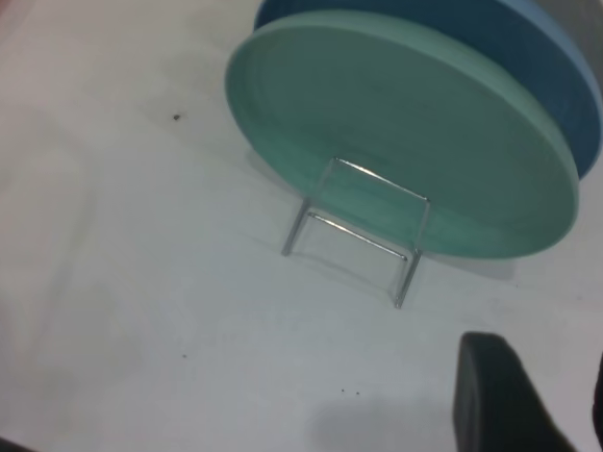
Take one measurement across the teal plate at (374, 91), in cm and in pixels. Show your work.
Real size ≈ 18.2 cm
Opposite edges: (236, 52), (577, 207)
Size in the image = √((577 − 236)² + (207 − 52)²) = 375 px
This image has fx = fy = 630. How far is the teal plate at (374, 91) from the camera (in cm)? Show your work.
Depth = focal length × real size / size in the image = 630 × 18.2 / 375 = 30.6 cm
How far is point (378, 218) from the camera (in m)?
0.44
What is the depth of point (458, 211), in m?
0.38
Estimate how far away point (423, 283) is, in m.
0.44
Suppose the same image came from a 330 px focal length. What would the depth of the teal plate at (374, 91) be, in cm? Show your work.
Depth = focal length × real size / size in the image = 330 × 18.2 / 375 = 16.0 cm
